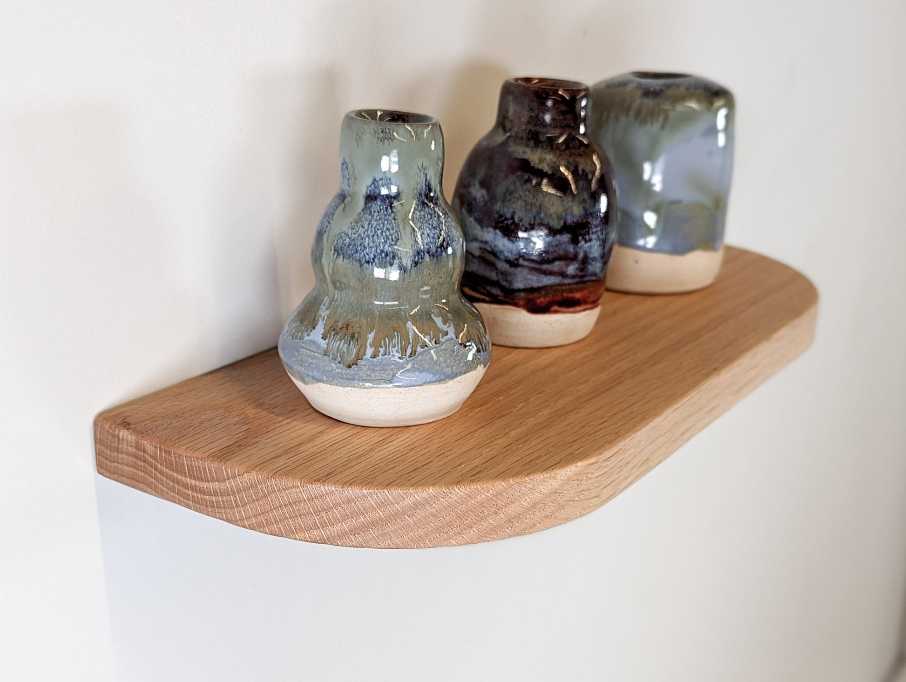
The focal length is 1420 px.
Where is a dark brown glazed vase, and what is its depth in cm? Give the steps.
Pixel: (537, 216)
Edge pixels: (535, 346), (540, 78)
Span in the image = √((540 - 535)² + (346 - 78)²) = 268 px
Physical span ≈ 10.6 cm
Depth = focal length · physical span / span in the image = 1420 · 10.6 / 268 = 56.2 cm
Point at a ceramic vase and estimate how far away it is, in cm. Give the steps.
Pixel: (388, 284)
Edge pixels: (382, 423), (393, 113)
Span in the image = √((393 - 382)² + (423 - 113)²) = 310 px
Physical span ≈ 10.9 cm
Depth = focal length · physical span / span in the image = 1420 · 10.9 / 310 = 49.9 cm
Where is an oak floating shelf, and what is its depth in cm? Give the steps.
Pixel: (480, 449)
Edge pixels: (100, 471), (806, 346)
Span in the image = √((806 - 100)² + (471 - 346)²) = 717 px
Physical span ≈ 25.9 cm
Depth = focal length · physical span / span in the image = 1420 · 25.9 / 717 = 51.3 cm
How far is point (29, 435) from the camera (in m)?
0.49
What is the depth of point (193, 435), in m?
0.50
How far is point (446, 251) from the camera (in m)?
0.51
